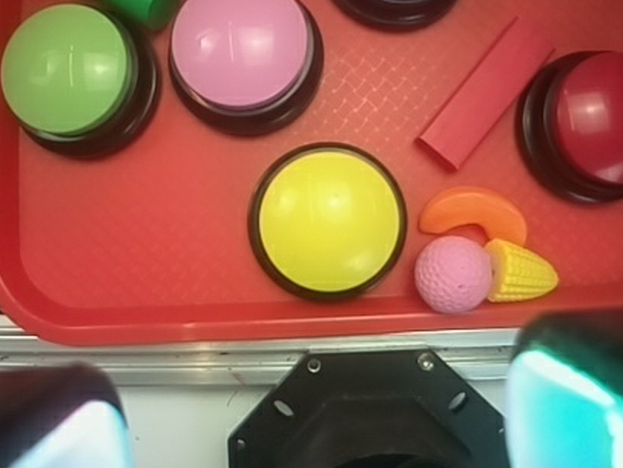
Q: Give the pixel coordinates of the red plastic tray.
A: [166, 284]
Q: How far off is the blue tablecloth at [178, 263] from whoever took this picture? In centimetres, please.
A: Can't see any blue tablecloth
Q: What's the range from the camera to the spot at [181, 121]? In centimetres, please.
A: Roughly 28.7 cm
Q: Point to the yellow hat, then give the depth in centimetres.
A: No yellow hat in this image
